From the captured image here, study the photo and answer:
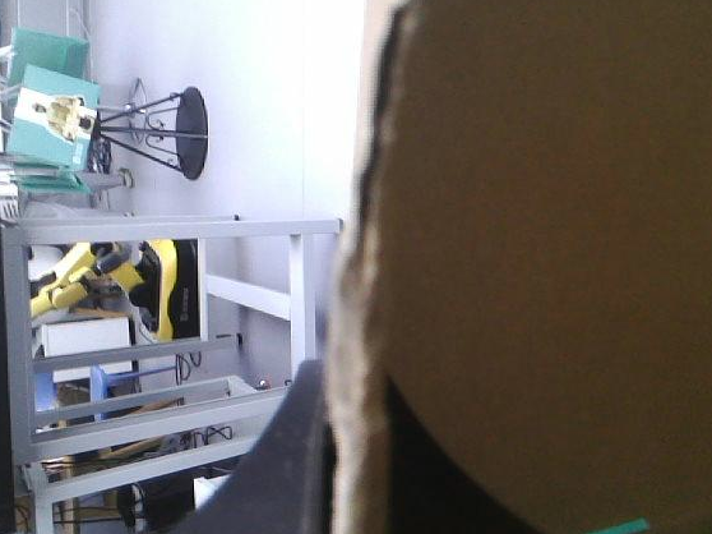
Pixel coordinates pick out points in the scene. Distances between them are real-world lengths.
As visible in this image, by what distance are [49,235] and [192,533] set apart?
6.385 feet

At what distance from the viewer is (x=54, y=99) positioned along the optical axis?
3.676 m

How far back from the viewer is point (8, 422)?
1856 millimetres

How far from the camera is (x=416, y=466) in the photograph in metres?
0.081

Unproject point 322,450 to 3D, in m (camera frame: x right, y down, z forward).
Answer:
(-0.005, 0.026, 0.090)

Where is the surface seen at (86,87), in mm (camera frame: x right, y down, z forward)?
(-1628, -1084, 3747)

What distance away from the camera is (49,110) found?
12.076 ft

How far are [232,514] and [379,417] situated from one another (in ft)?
0.096

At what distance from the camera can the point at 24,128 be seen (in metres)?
3.650

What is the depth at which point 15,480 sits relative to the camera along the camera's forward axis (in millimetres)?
1995

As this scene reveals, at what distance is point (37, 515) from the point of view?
79.06 inches

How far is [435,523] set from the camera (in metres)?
0.069

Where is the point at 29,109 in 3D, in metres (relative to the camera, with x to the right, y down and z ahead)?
(-1.906, -0.924, 3.634)

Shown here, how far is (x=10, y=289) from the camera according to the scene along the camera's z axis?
5.973ft

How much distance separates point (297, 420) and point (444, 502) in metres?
0.027
